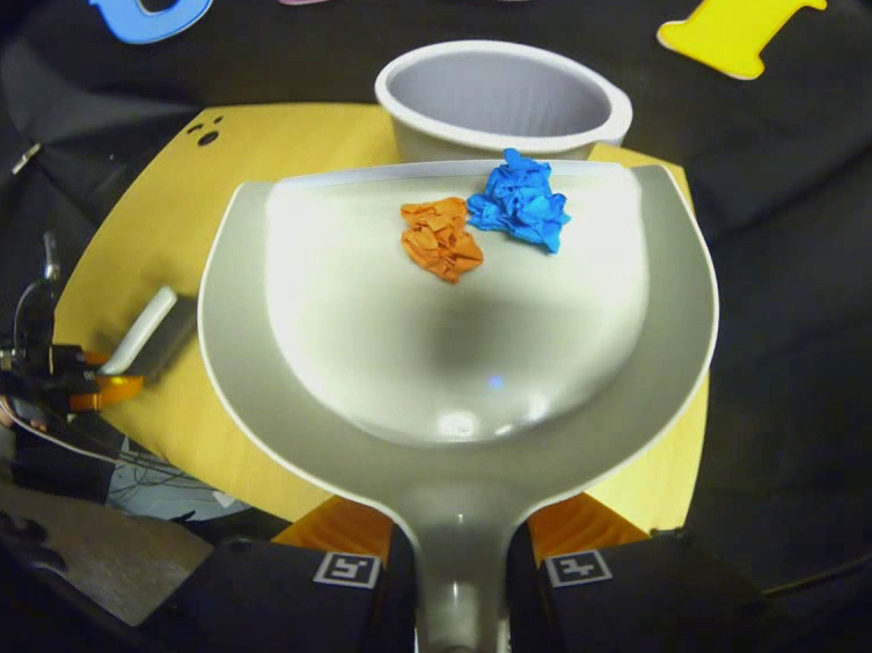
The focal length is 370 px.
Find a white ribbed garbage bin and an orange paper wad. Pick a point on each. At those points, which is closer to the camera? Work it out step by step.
White ribbed garbage bin: pixel (502, 96), depth: about 40.5 cm
Orange paper wad: pixel (440, 236), depth: about 16.7 cm
Depths: 16.7 < 40.5
Closer to the camera: orange paper wad
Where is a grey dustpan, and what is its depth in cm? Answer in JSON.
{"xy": [456, 339], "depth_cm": 15.6}
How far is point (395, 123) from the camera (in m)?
0.275
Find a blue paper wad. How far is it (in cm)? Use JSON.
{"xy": [520, 200], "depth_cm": 16.1}
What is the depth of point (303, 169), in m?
0.561
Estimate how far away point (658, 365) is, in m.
0.125
